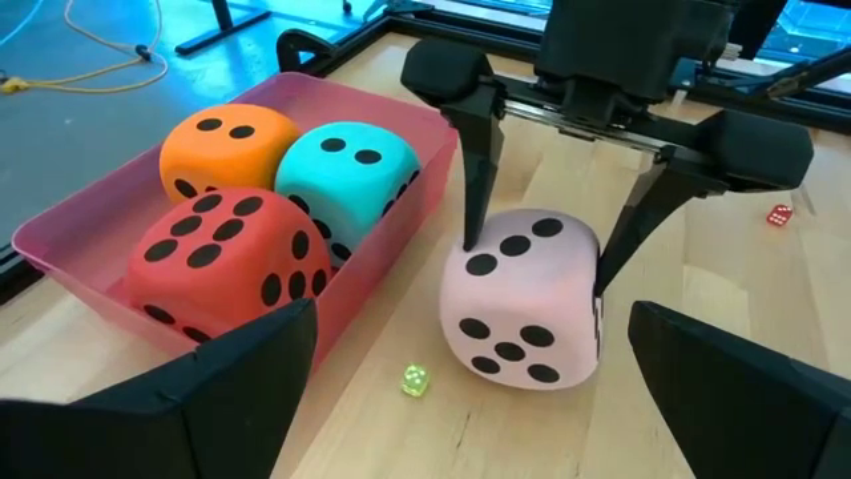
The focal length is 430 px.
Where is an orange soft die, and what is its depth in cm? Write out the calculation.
Position in the image: (226, 147)
Edges: (159, 159), (295, 139)
Apparent size = √((295 − 159)² + (159 − 139)²) = 137 px
Actual size ≈ 8.8 cm
Distance = focal length × actual size / apparent size = 430 × 8.8 / 137 = 27.6 cm
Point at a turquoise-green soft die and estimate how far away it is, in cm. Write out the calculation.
Position in the image: (350, 165)
Edges: (298, 140), (383, 214)
Apparent size = √((383 − 298)² + (214 − 140)²) = 113 px
Actual size ≈ 7.7 cm
Distance = focal length × actual size / apparent size = 430 × 7.7 / 113 = 29.3 cm
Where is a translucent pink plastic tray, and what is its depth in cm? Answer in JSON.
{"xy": [77, 240], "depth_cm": 29.1}
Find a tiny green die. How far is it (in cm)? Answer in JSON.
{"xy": [415, 381], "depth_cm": 26.3}
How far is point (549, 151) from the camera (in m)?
0.43
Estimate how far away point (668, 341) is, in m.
0.09
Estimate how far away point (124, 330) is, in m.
0.28
